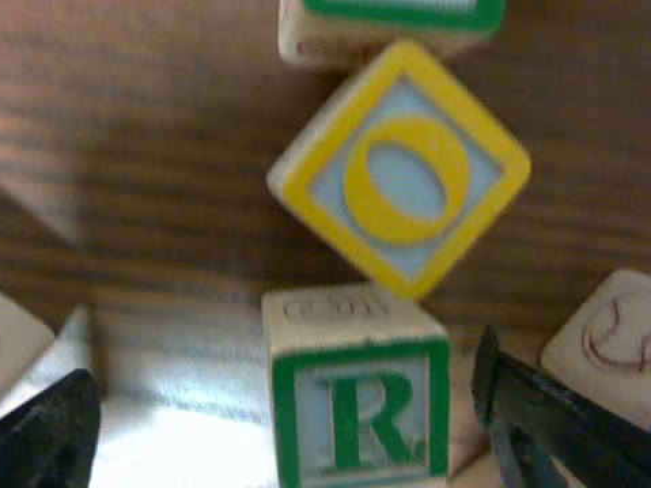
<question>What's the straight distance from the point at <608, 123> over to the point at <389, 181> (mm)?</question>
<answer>71</answer>
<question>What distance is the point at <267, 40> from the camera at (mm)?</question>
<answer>90</answer>
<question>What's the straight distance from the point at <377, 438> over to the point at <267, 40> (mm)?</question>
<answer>79</answer>
